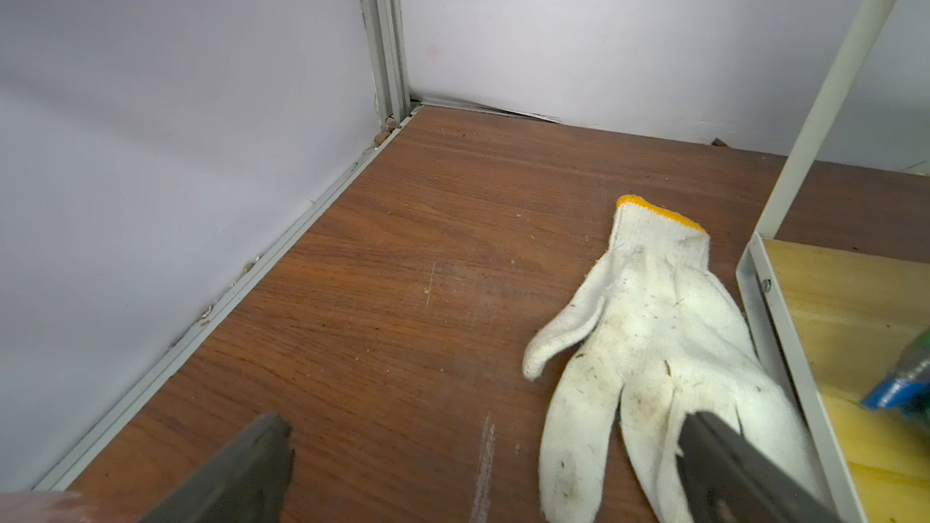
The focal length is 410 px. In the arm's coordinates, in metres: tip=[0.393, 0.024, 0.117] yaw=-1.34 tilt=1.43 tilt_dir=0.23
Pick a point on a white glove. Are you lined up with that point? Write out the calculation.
White glove: pixel (669, 352)
Spot straight below the gripper: below the picture
Error right in the picture ≈ 0.098 m
Error up in the picture ≈ 0.081 m
Picture right, in the arm's axes = (cos(yaw), sin(yaw)) = (cos(-1.34), sin(-1.34)) = (0.229, -0.973)
Picture up, in the arm's axes = (-sin(yaw), cos(yaw)) = (0.973, 0.229)
Move = error right · picture right + error up · picture up = 0.098 · (0.229, -0.973) + 0.081 · (0.973, 0.229) = (0.101, -0.077) m
Goal = tip + move = (0.393, 0.024) + (0.101, -0.077) = (0.494, -0.053) m
Distance to move = √(0.101² + (-0.077)²) = 0.127 m
Lined up (within 0.02 m)? 0.127 ≥ 0.02, so no
